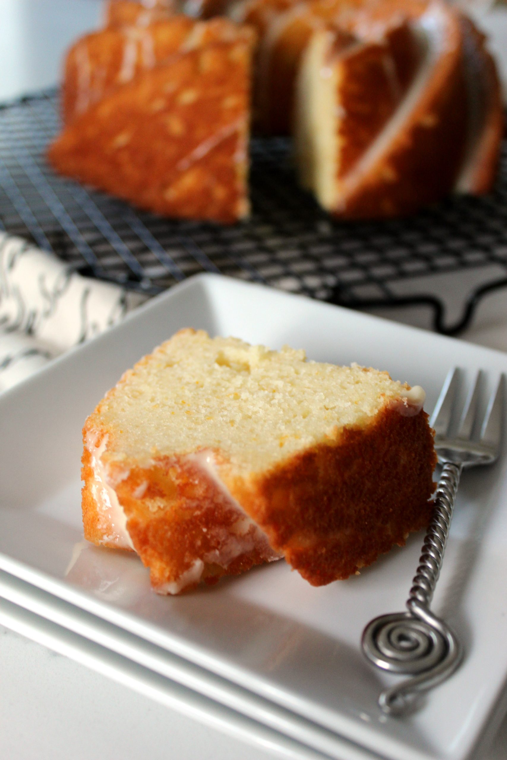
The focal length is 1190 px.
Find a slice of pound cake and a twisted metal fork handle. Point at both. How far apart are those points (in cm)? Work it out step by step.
Slice of pound cake: at (255, 463), depth: about 32.4 cm
Twisted metal fork handle: at (419, 625), depth: about 29.8 cm
Offset in the image plane: about 5.7 cm
Depth offset = 32.4 - 29.8 = 2.6 cm
Distance = sqrt(offset in the image plane^2 + depth offset^2) = sqrt(5.7^2 + 2.6^2) = 6.3 cm
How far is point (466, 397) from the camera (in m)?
0.40
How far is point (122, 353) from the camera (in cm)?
42.2
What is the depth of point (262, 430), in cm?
34.5
